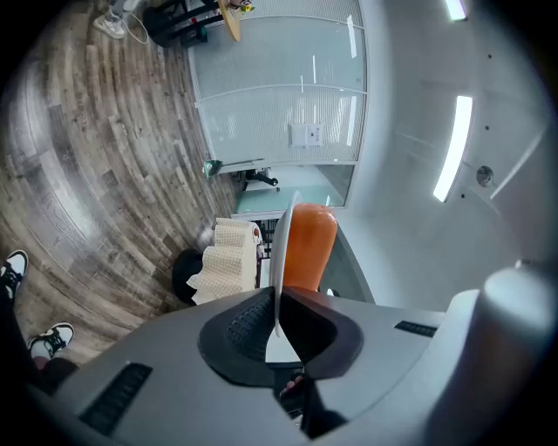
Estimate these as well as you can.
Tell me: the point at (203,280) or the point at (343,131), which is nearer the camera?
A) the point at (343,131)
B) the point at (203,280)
B)

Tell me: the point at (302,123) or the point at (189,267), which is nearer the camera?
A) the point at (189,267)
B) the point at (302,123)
A)

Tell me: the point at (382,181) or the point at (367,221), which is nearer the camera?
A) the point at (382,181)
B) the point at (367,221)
A)

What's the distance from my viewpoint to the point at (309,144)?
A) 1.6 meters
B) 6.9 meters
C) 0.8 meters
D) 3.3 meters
A)

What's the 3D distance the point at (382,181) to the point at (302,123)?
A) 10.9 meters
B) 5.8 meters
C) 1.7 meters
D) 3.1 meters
C)

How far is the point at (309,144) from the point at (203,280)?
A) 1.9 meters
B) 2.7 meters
A)

